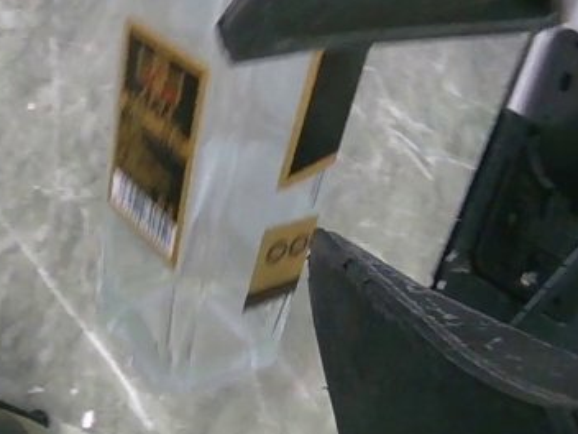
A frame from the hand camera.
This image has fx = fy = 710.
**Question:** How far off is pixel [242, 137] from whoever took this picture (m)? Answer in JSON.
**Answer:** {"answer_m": 0.215}

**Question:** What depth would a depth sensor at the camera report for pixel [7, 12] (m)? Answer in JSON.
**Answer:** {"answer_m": 0.389}

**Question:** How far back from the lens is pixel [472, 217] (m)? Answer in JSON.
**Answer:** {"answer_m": 0.464}

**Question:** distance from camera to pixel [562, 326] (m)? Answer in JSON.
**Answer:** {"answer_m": 0.462}

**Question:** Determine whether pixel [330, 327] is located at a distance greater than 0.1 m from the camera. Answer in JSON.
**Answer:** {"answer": true}

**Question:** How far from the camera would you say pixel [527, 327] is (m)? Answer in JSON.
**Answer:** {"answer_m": 0.451}

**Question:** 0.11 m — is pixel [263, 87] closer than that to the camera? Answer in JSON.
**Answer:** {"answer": false}

